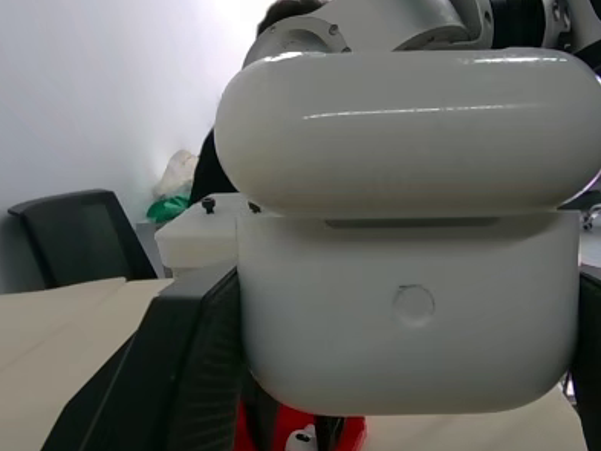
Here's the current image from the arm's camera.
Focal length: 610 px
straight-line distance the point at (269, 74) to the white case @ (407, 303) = 0.036 metres.
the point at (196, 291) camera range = 0.083 metres.
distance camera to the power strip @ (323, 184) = Not in frame.
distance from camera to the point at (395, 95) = 0.075 metres.
